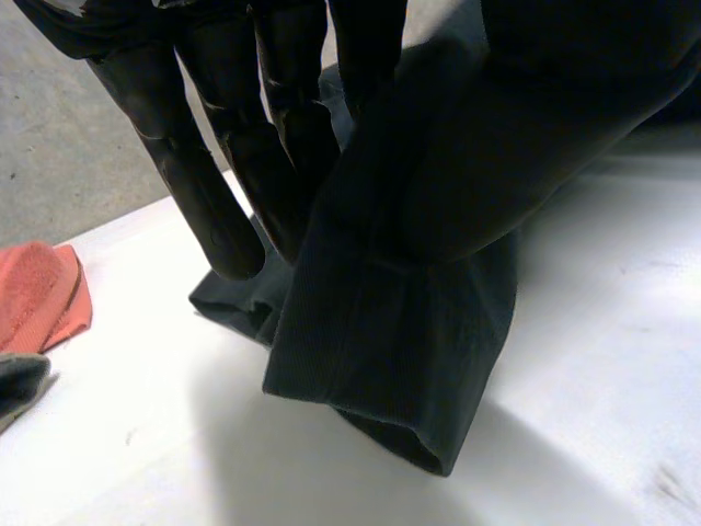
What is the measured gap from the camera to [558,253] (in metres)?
0.201

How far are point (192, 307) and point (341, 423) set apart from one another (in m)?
0.152

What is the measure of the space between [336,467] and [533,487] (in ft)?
0.191

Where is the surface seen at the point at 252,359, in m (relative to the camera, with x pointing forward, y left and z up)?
(0.201, 0.046, -0.044)

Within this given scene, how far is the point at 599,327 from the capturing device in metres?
0.155

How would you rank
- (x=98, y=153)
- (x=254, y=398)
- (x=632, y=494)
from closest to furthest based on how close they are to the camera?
1. (x=632, y=494)
2. (x=254, y=398)
3. (x=98, y=153)

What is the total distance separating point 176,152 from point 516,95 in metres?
0.089

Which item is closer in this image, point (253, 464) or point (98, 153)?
point (253, 464)

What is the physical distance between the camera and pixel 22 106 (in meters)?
0.534

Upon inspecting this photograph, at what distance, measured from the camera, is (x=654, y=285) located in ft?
0.541

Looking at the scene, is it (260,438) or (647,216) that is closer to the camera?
(260,438)

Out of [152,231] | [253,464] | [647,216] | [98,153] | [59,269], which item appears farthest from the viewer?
[98,153]

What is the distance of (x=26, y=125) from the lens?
0.541m

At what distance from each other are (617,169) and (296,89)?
8.43 inches

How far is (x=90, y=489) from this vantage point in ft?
0.525

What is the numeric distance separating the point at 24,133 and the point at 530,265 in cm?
62.9

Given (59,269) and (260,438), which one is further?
(59,269)

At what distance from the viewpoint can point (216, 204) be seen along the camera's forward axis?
4.70 inches

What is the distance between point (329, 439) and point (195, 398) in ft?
0.241

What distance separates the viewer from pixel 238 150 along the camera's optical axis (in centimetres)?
12.8

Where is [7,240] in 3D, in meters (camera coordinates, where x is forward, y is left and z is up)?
(0.562, 0.455, 0.035)

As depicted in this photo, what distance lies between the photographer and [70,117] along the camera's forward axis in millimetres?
561

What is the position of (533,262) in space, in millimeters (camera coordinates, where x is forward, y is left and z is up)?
(201, -85, 2)
